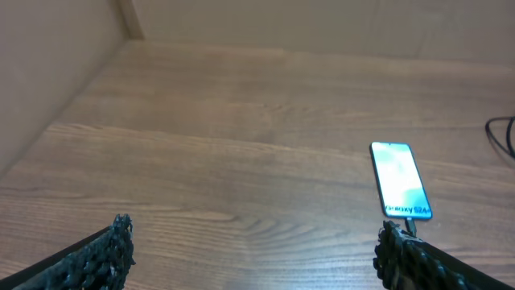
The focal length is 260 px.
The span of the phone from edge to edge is eight centimetres.
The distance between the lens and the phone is forty-four centimetres.
